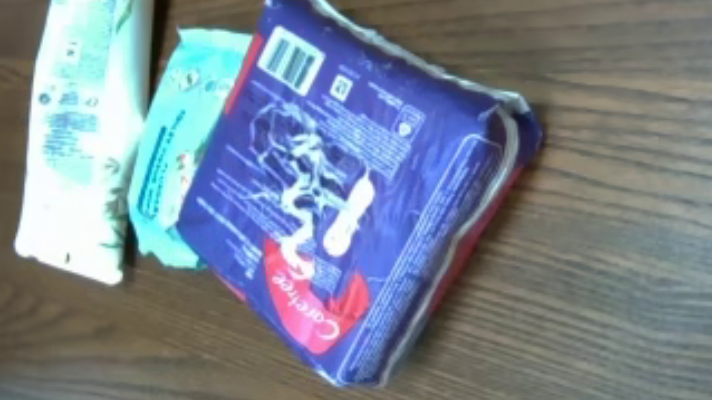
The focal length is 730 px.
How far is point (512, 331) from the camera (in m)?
0.301
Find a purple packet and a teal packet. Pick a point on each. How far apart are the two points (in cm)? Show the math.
Purple packet: at (369, 150), depth ≈ 27.4 cm
Teal packet: at (201, 70), depth ≈ 37.5 cm
Difference in the image plane ≈ 10.2 cm
Depth difference = 37.5 − 27.4 = 10.1 cm
Total distance = √(difference in the image plane² + depth difference²) = √(10.2² + 10.1²) = 14.4 cm
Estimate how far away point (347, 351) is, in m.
0.279
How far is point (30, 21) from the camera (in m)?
0.511
